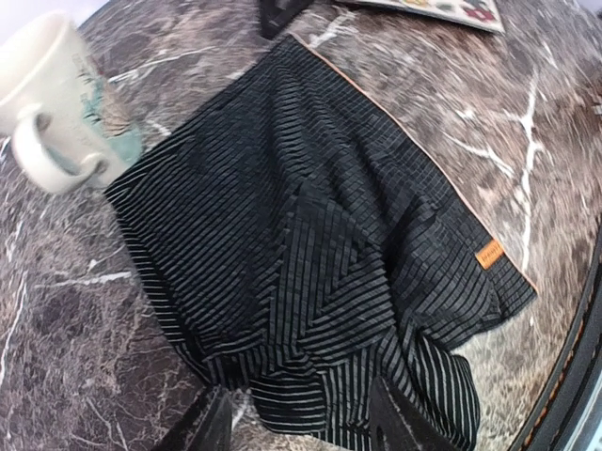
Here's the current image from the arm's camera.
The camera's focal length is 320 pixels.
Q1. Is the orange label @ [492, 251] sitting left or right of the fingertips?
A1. Right

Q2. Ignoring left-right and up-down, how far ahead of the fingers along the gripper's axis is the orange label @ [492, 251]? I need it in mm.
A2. 118 millimeters

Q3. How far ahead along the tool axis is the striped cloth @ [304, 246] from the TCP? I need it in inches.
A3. 5.0 inches

